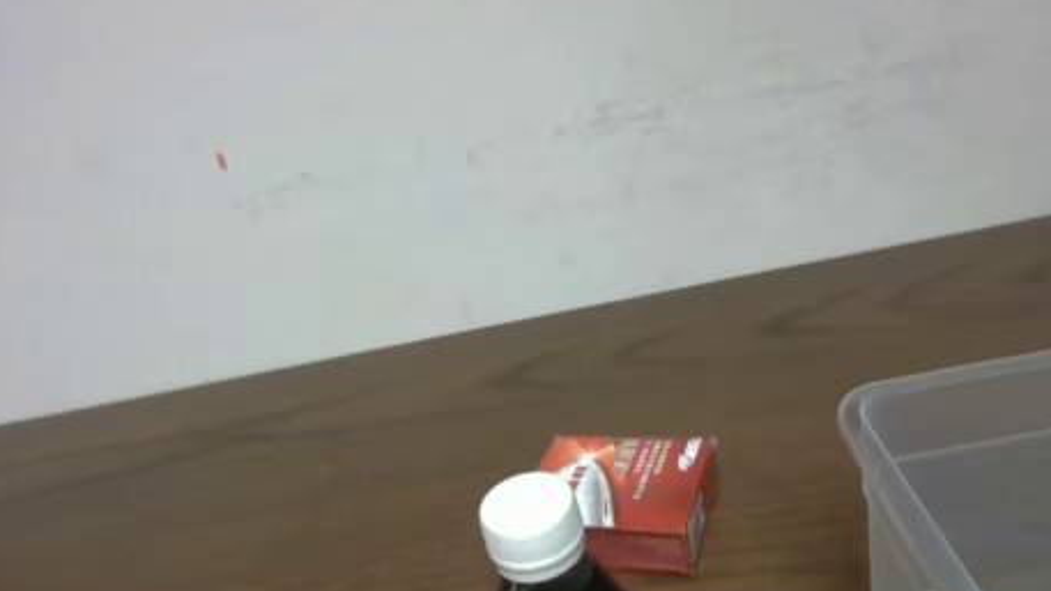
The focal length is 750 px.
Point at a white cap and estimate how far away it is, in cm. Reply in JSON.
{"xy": [530, 509], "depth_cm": 22.2}
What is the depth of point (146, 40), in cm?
47.9
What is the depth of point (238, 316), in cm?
57.9
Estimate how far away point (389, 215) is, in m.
0.554
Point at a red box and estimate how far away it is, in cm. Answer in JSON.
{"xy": [642, 479], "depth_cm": 35.1}
